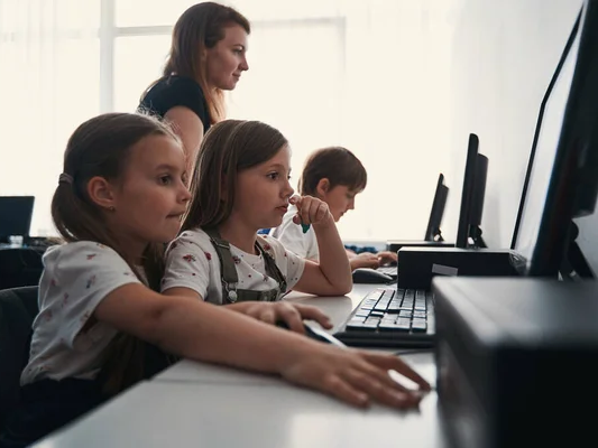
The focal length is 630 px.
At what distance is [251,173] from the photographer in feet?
4.21

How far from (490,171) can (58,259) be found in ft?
5.74

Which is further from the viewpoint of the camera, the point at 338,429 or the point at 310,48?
the point at 310,48

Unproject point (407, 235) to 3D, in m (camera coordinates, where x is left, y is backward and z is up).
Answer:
(-0.67, -3.88, -0.07)

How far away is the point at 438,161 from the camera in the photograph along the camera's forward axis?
12.6ft

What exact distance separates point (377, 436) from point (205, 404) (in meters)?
0.15

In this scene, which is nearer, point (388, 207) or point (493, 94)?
point (493, 94)

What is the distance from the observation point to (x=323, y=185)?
2.46 metres

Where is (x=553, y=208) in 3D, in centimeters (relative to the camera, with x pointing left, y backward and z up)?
(-26, -65, 2)

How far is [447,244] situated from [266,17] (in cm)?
240

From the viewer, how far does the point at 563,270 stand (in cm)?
87

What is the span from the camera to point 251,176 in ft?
4.21

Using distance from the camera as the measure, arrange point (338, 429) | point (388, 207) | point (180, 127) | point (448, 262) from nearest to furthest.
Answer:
point (338, 429), point (448, 262), point (180, 127), point (388, 207)

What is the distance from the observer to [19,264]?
242 cm

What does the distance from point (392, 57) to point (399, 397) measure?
3.62m

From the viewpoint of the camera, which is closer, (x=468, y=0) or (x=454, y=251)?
(x=454, y=251)

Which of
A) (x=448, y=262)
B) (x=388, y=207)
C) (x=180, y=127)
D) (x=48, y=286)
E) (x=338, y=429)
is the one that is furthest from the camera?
(x=388, y=207)

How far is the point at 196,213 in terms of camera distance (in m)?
1.27

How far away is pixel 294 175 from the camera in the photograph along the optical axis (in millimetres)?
3967

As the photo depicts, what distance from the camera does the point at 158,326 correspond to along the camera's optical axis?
0.75m

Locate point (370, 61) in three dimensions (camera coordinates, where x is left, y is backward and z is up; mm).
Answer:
(-447, -3937, 1015)

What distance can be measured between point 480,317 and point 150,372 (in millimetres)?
666

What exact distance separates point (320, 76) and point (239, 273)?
2.95 meters
